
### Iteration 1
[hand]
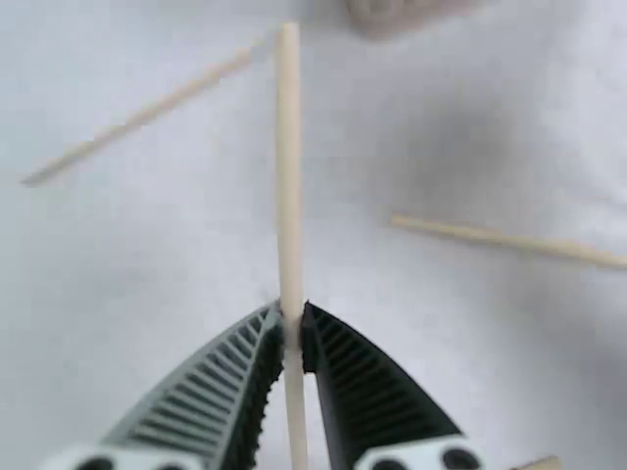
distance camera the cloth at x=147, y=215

Depth: 28.5 centimetres.

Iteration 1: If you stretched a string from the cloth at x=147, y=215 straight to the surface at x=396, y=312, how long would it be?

About 16.8 centimetres apart.

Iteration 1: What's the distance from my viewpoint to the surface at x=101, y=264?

It's 29.5 centimetres away.


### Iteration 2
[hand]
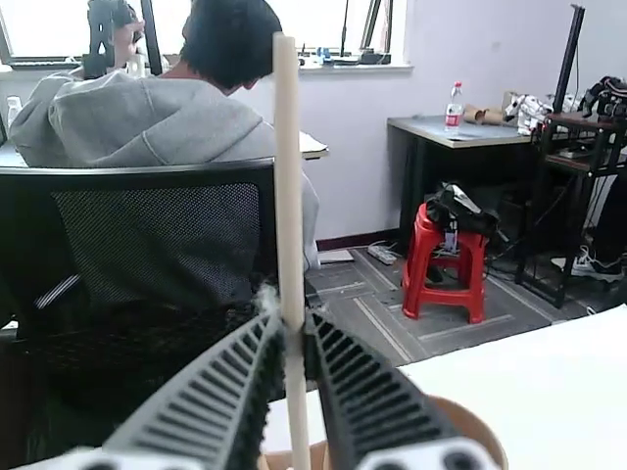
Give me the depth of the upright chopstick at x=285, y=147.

Approximately 12.3 centimetres.

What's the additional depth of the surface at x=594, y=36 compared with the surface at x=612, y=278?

Roughly 34.8 centimetres.

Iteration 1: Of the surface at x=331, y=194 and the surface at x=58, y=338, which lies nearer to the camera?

the surface at x=331, y=194


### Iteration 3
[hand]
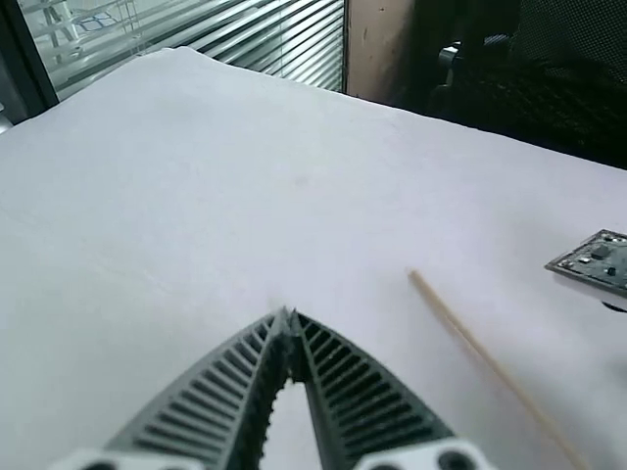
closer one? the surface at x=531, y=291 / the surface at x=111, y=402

The surface at x=111, y=402, by the look of it.

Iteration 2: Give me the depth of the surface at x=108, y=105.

73.6 centimetres, roughly.

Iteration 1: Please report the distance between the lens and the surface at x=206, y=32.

Approximately 26.1 centimetres.

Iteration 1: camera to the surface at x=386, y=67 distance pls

Depth: 24.7 centimetres.

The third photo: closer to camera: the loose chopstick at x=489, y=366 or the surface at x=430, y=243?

I'd say the loose chopstick at x=489, y=366.

